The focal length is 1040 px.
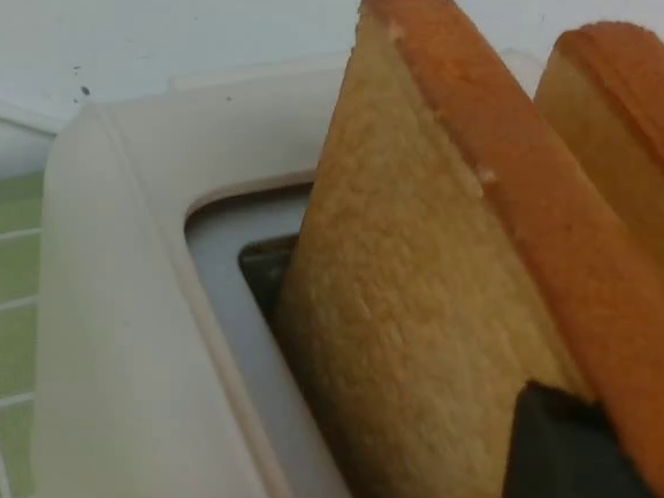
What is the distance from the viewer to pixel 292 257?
0.195 meters

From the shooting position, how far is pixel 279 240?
0.211 m

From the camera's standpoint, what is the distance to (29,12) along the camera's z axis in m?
0.395

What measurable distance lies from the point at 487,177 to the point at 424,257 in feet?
0.065

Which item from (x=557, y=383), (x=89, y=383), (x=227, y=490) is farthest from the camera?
(x=89, y=383)

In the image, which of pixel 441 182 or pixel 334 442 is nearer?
pixel 441 182

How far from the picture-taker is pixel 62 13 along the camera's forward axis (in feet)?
1.314

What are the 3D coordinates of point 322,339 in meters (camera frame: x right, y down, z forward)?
(-0.002, 0.016, 0.183)

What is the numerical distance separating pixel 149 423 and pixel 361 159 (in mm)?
59

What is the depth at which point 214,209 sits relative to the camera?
214 millimetres

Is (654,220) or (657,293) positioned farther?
(654,220)

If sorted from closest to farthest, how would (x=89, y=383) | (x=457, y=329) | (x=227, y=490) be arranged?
(x=457, y=329), (x=227, y=490), (x=89, y=383)

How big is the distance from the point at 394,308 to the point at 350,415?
0.028 metres

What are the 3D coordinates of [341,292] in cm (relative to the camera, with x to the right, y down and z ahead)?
(0.1, 0.7, 17.4)

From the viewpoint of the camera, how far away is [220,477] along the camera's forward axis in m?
0.167

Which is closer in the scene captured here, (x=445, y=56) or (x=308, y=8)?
(x=445, y=56)

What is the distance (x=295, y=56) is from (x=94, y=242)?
0.280 metres

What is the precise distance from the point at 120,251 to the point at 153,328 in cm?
2.1

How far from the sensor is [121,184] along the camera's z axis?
0.210m

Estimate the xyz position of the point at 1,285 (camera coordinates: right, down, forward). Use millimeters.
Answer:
(-130, 15, 400)

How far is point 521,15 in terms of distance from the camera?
511 millimetres

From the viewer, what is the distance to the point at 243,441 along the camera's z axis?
0.560 ft
